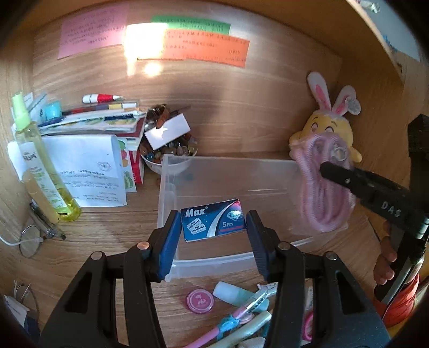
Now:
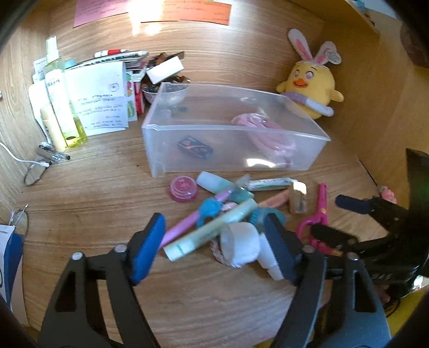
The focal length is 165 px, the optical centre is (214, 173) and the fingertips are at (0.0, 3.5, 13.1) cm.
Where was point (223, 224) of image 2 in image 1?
[240, 341]
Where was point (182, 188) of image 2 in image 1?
[200, 305]
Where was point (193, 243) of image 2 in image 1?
out of view
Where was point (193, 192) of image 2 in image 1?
[210, 306]
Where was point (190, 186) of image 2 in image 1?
[208, 302]
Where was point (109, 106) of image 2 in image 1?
[102, 183]
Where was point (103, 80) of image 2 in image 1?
[91, 157]
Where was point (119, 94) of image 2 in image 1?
[112, 174]
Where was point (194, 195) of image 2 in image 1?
[211, 307]
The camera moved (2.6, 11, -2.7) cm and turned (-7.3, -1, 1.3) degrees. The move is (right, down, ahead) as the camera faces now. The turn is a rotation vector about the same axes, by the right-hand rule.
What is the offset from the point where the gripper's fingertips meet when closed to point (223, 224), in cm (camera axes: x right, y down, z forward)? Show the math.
Same point in image 1: (240, 341)
Lens distortion: too large to triangulate
Depth ≈ 15.4 cm
Right of the camera = (x − centre x) × depth / focal length = (223 − 214) × 15.4 / 165 = 0.8 cm
Down from the camera = (y − centre y) × depth / focal length = (224 − 173) × 15.4 / 165 = 4.8 cm
From the fingertips = (right, down, depth) − fingertips = (0.8, 4.8, 15.4) − (0.0, 3.5, 13.1) = (0.8, 1.3, 2.3) cm
Would closing now pinch that exact spot? no
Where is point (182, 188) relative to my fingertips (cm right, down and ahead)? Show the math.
Same point in image 1: (200, 305)
Lens distortion: too large to triangulate
Depth ≈ 18.5 cm
Right of the camera = (x − centre x) × depth / focal length = (182 − 214) × 18.5 / 165 = -3.6 cm
Down from the camera = (y − centre y) × depth / focal length = (188 − 173) × 18.5 / 165 = 1.7 cm
From the fingertips = (right, down, depth) − fingertips = (-3.6, 1.7, 18.5) − (0.0, 3.5, 13.1) = (-3.6, -1.8, 5.4) cm
Would closing now pinch that exact spot? no
